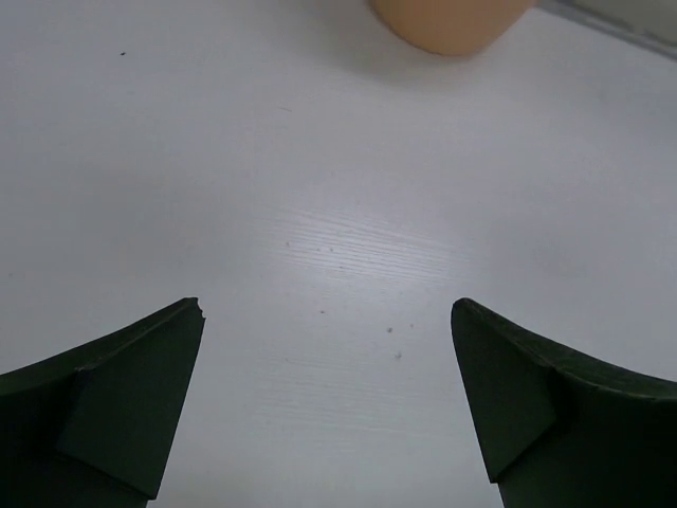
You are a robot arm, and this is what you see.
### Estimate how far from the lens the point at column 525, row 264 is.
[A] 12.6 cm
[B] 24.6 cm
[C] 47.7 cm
C

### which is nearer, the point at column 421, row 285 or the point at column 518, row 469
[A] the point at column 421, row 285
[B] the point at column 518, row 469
B

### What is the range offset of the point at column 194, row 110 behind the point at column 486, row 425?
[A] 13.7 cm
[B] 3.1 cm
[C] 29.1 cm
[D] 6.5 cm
C

